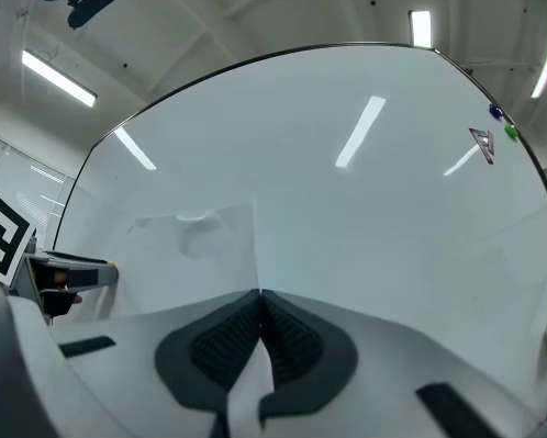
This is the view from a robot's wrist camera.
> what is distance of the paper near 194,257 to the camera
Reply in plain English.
The range from the camera to the paper near 194,257 is 14.6 centimetres.
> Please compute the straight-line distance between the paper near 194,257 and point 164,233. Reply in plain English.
The distance separating the paper near 194,257 and point 164,233 is roughly 5.1 centimetres.
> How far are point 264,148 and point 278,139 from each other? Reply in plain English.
The 3D distance between point 264,148 and point 278,139 comes to 2.0 centimetres.
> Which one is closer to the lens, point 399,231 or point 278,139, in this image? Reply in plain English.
Measured from the camera, the closer of point 399,231 and point 278,139 is point 399,231.
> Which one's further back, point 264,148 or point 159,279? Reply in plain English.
In this photo, of point 264,148 and point 159,279, the more distant one is point 264,148.
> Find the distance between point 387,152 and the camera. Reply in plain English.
By my estimate, point 387,152 is 14.7 centimetres from the camera.
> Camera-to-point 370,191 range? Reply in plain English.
The depth of point 370,191 is 13.9 centimetres.
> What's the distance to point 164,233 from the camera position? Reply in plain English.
Point 164,233 lies at roughly 16.0 centimetres from the camera.
